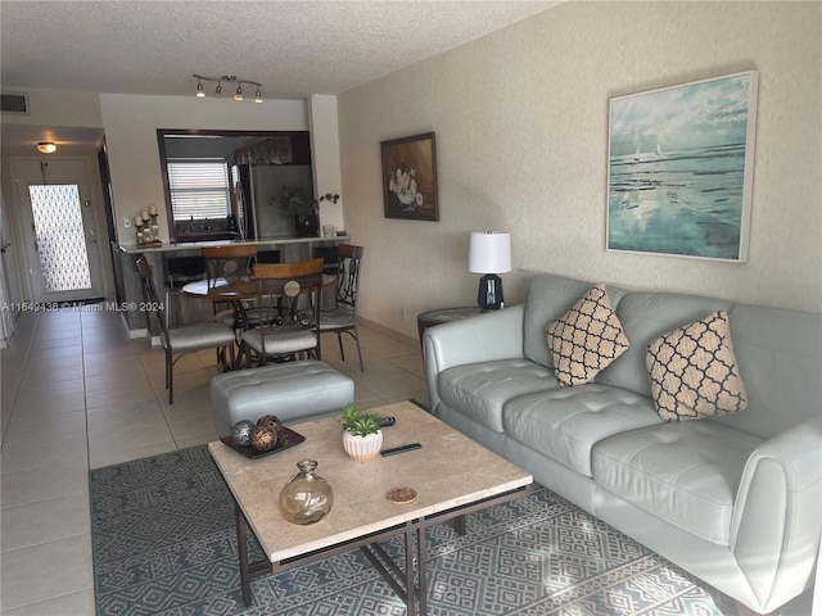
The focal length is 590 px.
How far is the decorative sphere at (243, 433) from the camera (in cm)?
224.0
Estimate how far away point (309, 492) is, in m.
1.74
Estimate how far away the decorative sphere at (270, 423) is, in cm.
225.1
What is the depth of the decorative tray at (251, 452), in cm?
225.4
